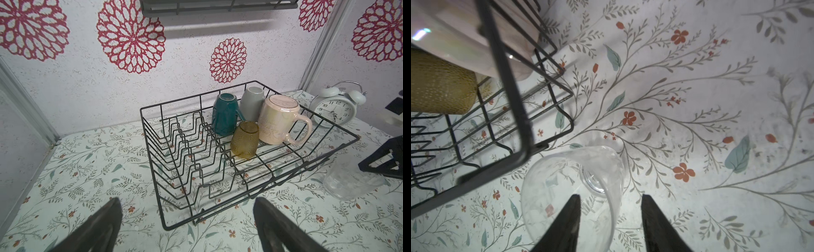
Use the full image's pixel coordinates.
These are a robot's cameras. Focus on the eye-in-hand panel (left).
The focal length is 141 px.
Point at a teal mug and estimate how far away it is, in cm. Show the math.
Pixel: (224, 118)
Edge pixels: (227, 135), (229, 93)
Span in the image = √((229 − 227)² + (135 − 93)²) = 42 px
Physical span ≈ 12.4 cm
Depth = focal length × physical span / span in the image = 141 × 12.4 / 42 = 41.6 cm
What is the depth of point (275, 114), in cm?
37.2
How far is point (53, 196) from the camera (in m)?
0.35
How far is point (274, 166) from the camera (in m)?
0.39
